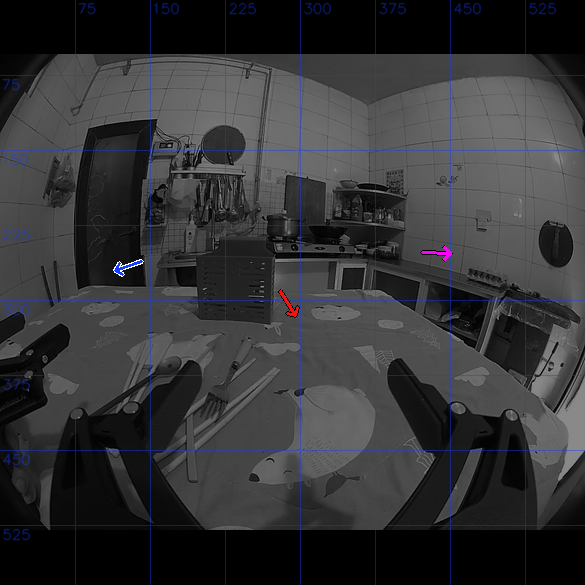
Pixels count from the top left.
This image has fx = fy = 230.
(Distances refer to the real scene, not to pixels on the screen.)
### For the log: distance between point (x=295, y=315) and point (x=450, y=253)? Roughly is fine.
The distance from point (x=295, y=315) to point (x=450, y=253) is 181 cm.

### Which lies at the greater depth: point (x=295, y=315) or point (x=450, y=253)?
Between point (x=295, y=315) and point (x=450, y=253), the one lying at greater depth is point (x=450, y=253).

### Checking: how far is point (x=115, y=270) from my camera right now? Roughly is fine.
The distance between the camera and point (x=115, y=270) comes out to 138 cm.

